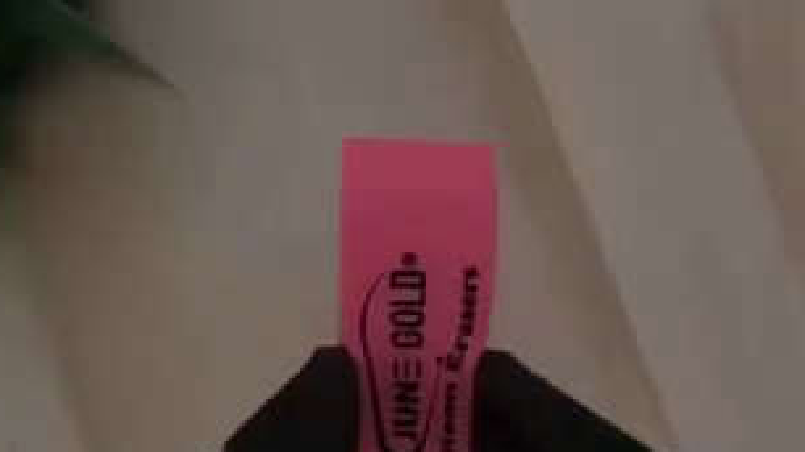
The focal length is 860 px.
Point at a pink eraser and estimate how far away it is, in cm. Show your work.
Position in the image: (419, 337)
Edge pixels: (343, 340), (485, 340)
Apparent size = 485 − 343 = 142 px
True size ≈ 1.7 cm
Distance from the camera = focal length × true size ÷ apparent size = 860 × 1.7 ÷ 142 = 10.3 cm
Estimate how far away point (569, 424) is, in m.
0.082
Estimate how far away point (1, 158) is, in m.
0.217
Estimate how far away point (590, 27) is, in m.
0.221
